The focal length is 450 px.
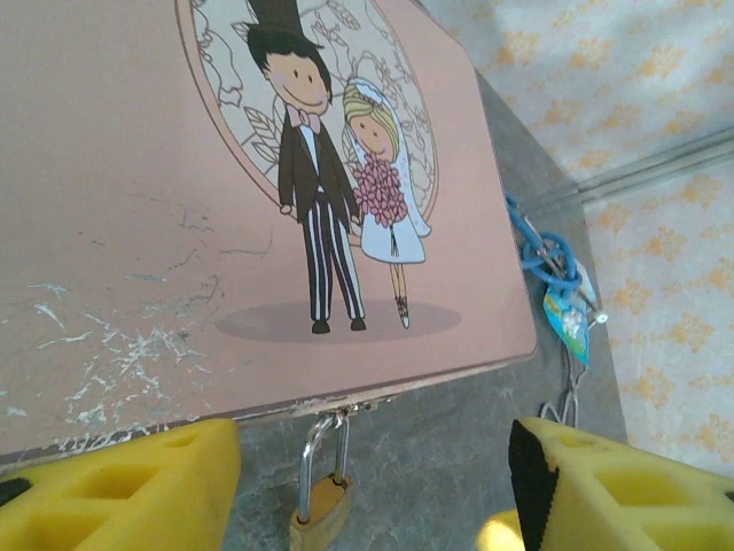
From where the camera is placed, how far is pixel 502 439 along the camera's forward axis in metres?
0.351

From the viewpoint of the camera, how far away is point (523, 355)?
21.4cm

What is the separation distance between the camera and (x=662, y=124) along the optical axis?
2.167 ft

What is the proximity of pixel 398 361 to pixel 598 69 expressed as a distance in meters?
0.594

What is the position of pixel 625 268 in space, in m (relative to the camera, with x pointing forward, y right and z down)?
(0.736, 0.434, -0.014)

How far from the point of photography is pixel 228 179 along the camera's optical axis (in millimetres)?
110

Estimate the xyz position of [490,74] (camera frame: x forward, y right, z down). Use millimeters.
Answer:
(576, 166, -260)

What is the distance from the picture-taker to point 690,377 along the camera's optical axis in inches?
24.84

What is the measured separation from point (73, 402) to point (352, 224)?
0.290 feet

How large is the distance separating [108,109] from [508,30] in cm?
54.3

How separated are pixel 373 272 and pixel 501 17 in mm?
488

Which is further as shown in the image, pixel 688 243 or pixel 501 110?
pixel 688 243

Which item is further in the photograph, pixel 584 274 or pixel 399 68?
pixel 584 274

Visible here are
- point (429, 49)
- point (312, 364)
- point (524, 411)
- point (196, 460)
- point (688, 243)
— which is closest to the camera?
point (196, 460)

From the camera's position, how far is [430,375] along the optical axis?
6.01 inches

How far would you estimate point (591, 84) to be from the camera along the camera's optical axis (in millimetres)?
592

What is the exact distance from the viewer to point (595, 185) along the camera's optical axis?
776 millimetres

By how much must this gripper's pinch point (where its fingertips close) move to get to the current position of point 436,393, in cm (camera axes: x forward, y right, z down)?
(20.6, 4.9, 4.3)

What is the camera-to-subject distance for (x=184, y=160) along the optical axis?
0.334 feet

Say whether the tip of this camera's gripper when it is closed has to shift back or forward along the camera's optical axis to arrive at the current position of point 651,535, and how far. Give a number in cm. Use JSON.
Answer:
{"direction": "back", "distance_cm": 3.9}

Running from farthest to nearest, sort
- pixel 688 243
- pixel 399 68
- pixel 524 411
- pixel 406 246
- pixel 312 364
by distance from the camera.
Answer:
pixel 688 243
pixel 524 411
pixel 399 68
pixel 406 246
pixel 312 364

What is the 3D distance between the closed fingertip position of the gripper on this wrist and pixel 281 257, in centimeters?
5.1

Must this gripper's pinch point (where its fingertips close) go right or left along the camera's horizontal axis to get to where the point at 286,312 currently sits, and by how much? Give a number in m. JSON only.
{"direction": "left", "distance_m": 0.020}

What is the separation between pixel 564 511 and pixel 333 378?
0.065 metres

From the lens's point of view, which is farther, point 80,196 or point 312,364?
point 312,364

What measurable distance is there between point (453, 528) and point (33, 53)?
302 mm

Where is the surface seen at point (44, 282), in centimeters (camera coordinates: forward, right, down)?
(7.6, -5.4, 0.1)
